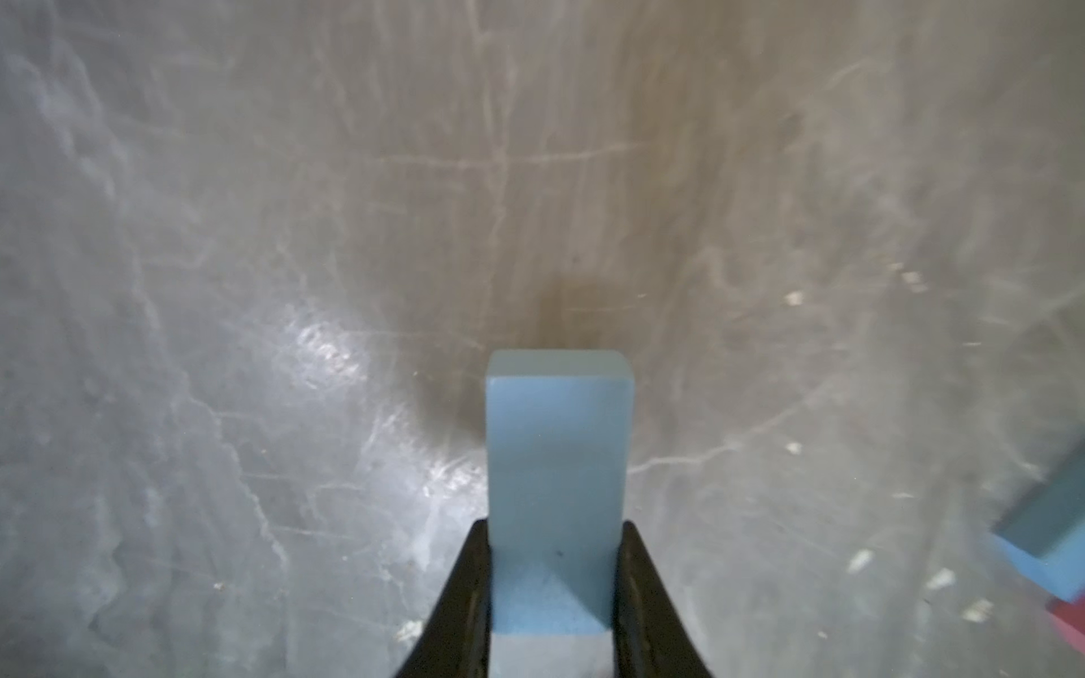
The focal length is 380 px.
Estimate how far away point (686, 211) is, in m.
0.112
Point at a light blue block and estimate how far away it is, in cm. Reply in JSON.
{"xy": [559, 396], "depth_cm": 7.1}
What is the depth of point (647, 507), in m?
0.131
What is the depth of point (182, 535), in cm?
11.1
